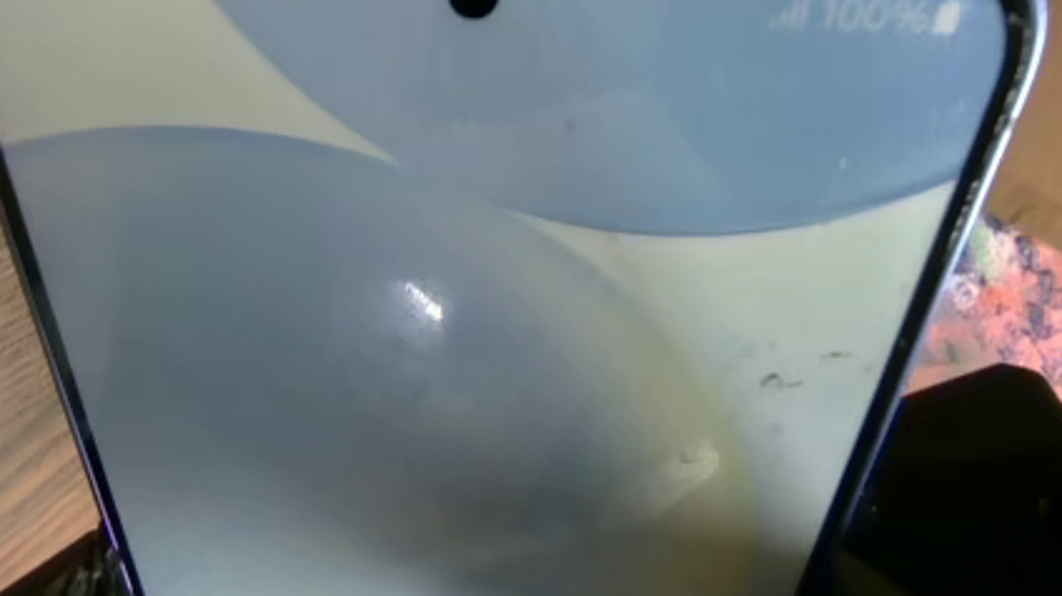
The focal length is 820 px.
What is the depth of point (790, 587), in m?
0.083
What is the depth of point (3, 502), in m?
0.183
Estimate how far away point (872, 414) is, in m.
0.072
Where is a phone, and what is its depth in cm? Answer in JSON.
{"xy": [487, 176], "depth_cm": 6.2}
